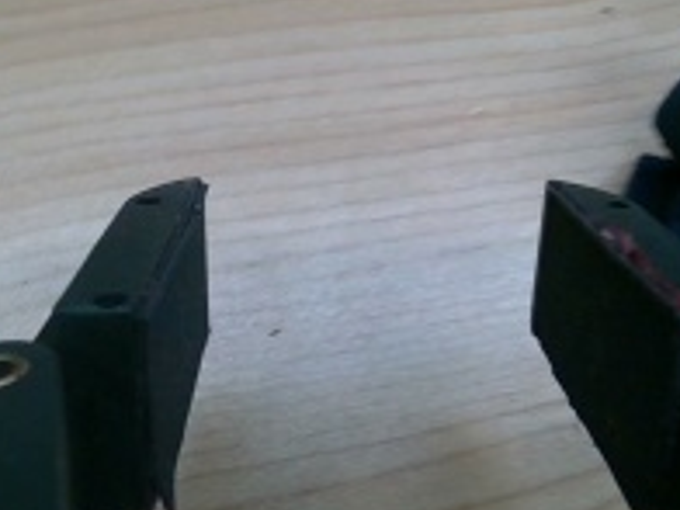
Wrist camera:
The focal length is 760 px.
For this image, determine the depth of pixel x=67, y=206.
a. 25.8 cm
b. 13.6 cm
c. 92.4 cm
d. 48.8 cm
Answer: b
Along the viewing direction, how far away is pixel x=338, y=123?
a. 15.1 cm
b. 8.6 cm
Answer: a
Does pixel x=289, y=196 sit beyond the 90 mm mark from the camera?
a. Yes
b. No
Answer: a
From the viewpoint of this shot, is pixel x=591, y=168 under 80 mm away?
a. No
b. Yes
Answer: a
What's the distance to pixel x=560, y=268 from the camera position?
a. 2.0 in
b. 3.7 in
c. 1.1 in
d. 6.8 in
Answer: b
